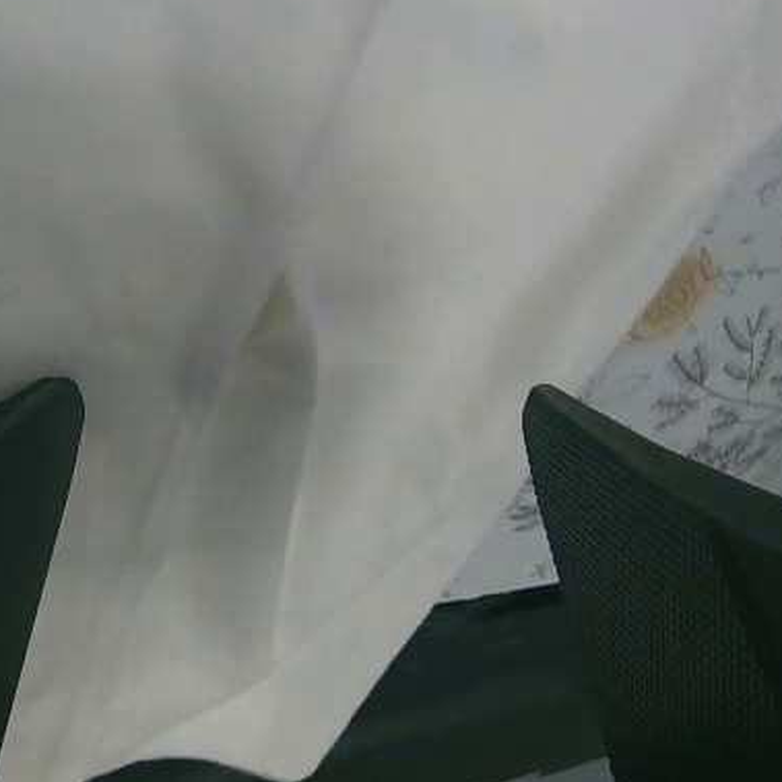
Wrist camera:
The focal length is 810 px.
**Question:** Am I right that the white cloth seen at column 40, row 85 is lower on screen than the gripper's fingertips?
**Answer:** no

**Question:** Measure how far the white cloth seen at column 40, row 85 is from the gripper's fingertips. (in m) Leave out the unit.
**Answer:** 0.069

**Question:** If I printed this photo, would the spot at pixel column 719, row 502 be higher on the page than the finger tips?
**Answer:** no

